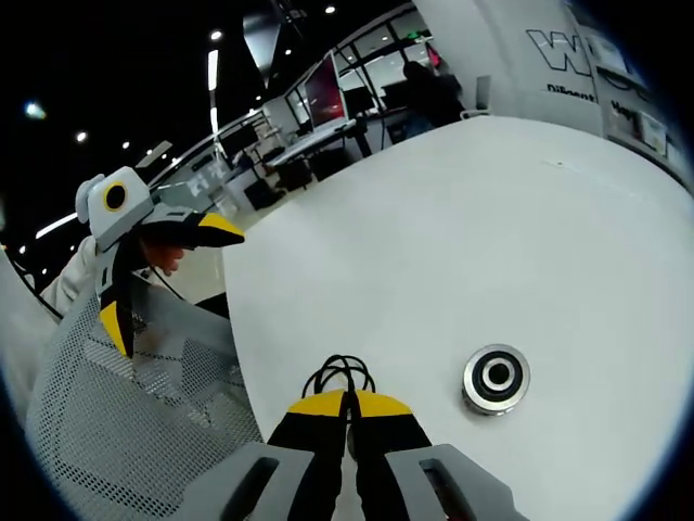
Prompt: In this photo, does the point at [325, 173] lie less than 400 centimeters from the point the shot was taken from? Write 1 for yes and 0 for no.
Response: 1

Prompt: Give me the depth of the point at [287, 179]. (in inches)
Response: 99.3 inches

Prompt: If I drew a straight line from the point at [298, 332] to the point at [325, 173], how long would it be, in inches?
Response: 83.2 inches

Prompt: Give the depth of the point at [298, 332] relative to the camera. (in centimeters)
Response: 20.6 centimeters

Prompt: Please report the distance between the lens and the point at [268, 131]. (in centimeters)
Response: 282.2 centimeters

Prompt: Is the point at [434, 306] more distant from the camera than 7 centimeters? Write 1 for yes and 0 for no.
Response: 1

